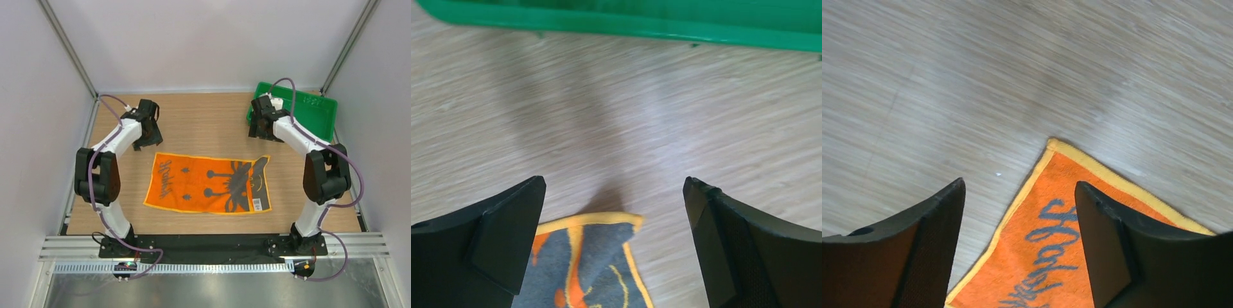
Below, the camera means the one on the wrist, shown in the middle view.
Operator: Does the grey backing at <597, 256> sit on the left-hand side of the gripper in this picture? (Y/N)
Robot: Y.
